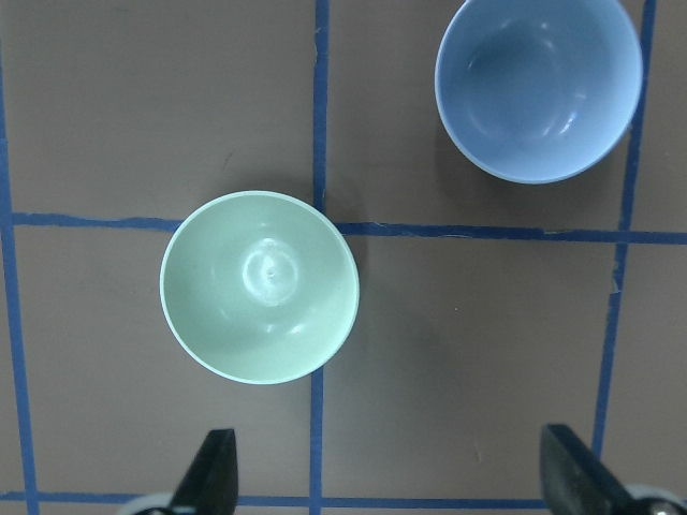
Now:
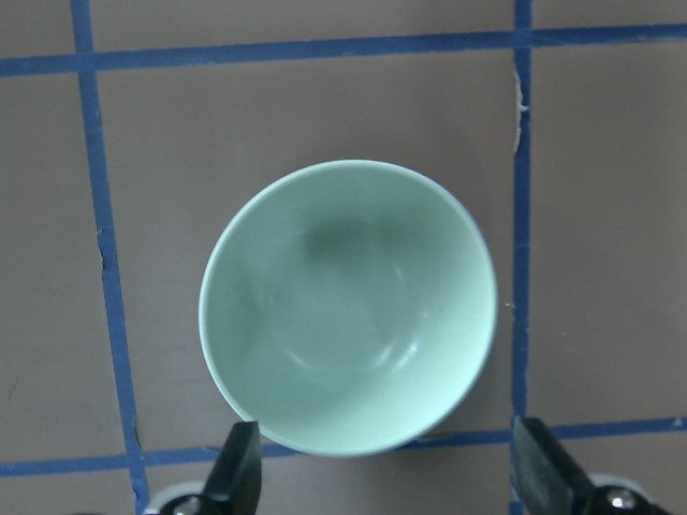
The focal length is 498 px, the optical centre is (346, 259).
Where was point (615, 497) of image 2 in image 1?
on the gripper
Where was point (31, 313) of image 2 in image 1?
[255, 93]
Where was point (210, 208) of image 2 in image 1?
[409, 19]
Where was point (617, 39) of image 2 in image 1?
out of view
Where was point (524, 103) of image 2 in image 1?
out of view
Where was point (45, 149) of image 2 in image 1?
out of view
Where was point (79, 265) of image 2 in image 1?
[299, 56]
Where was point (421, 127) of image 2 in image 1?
out of view
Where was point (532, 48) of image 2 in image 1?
out of view
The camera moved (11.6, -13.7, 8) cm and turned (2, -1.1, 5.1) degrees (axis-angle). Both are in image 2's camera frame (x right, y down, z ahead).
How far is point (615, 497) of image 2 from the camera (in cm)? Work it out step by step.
Match in image 1: it moves with the camera, so can't triangulate
Depth ~ 10.4 cm
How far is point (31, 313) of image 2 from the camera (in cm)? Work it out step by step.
Match in image 1: (255, 93)
Lens distortion: small
Corrected for the turn = (255, 93) rotated by (-2, 1.1, -5.1) degrees = (252, 121)
Shift in x = 252 - 31 = 221 px
Pixels from centre = 252 - 346 = -94 px
Depth = (focal length * move right - pixels from centre * move ahead) / shift = (498 * 11.6 - (-94) * 8) / 221 = (5776.8 - (-752)) / 221 = 6528.8 / 221 = 29.5 cm
